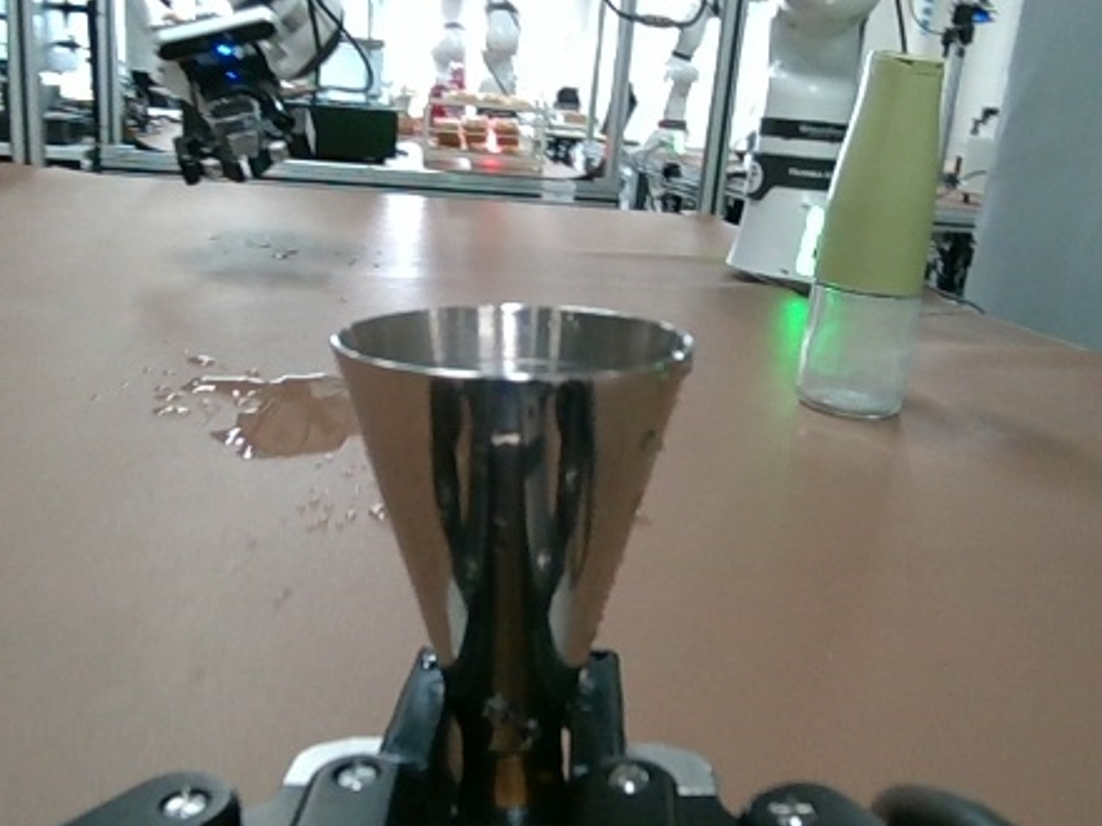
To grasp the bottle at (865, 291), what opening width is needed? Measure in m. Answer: 0.066
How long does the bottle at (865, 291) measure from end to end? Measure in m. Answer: 0.230
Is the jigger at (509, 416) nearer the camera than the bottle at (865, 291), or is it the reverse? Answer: jigger
